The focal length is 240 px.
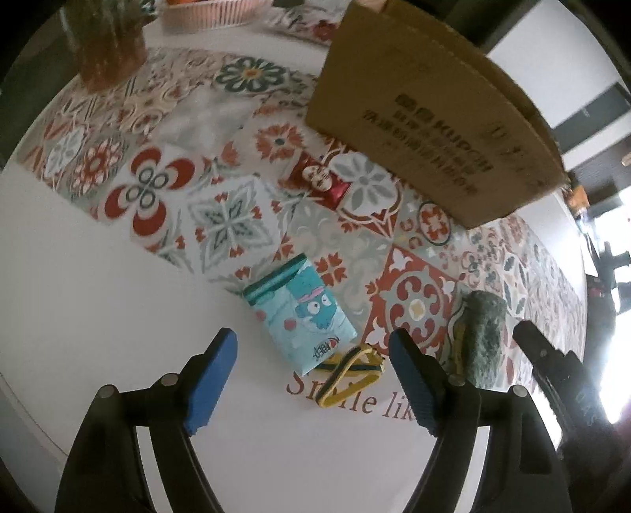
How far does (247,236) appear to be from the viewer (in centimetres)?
19.1

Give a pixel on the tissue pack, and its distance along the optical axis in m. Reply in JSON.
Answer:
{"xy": [301, 317], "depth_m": 0.159}

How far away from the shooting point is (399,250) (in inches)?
8.72

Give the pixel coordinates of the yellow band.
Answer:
[350, 369]

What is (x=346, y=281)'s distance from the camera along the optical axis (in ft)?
0.66

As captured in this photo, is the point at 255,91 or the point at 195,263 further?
the point at 255,91

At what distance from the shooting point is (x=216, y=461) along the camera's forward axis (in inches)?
5.71

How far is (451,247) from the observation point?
24.1 centimetres

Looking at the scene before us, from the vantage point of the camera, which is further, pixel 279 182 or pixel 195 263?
pixel 279 182

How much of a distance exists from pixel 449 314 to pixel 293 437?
0.631ft

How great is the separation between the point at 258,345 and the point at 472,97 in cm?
25.1

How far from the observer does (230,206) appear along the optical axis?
19.2cm

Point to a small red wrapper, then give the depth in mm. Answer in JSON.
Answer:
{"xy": [322, 180], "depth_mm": 196}

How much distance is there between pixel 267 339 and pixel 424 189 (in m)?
0.22

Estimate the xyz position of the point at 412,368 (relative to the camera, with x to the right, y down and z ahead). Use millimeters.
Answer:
(38, 38, 81)

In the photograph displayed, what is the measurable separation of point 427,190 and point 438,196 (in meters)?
0.01

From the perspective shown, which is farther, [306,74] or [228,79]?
[306,74]

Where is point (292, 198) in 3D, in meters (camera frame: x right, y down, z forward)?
(-0.018, -0.062, 0.207)

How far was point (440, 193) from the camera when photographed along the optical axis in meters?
0.23

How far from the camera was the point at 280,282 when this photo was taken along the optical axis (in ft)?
0.53
